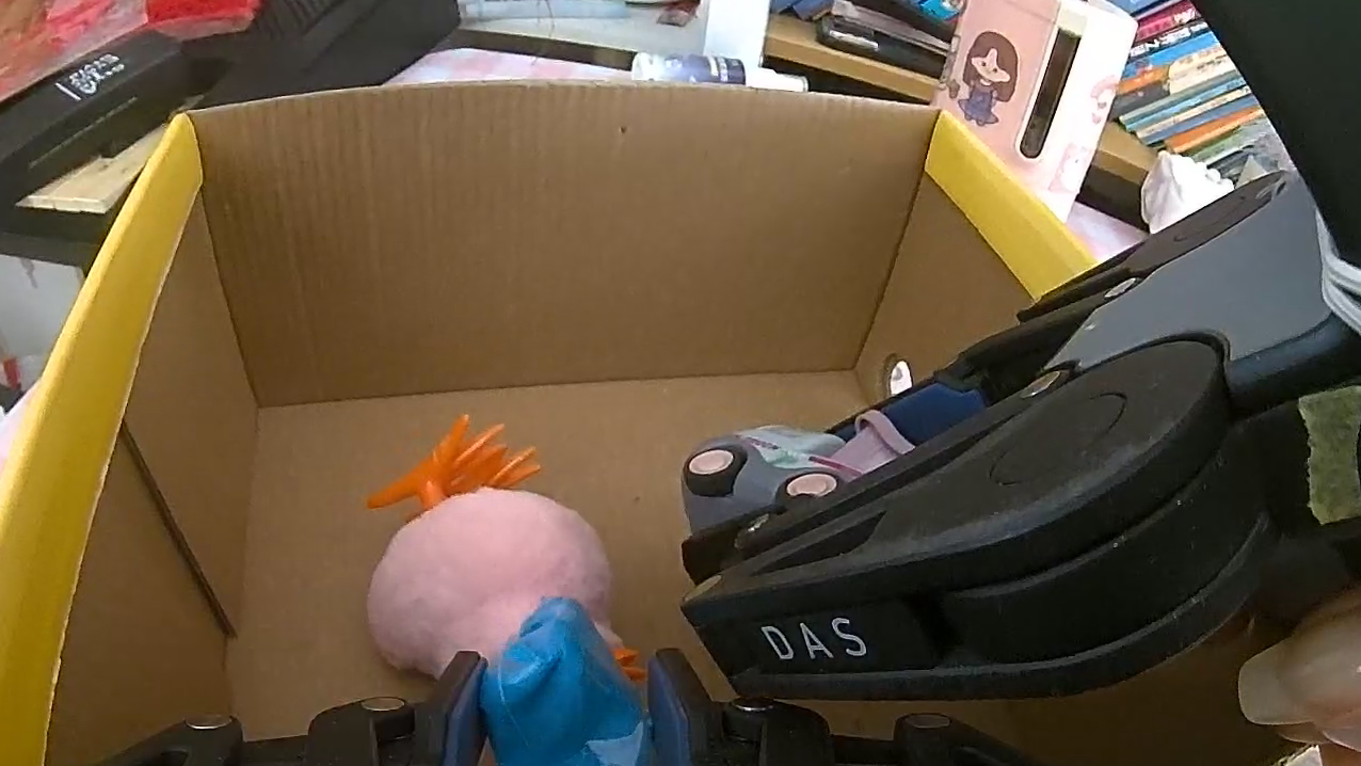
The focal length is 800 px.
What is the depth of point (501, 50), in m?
0.55
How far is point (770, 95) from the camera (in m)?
0.21
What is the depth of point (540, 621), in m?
0.14
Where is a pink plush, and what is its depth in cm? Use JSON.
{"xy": [487, 583], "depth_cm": 17.5}
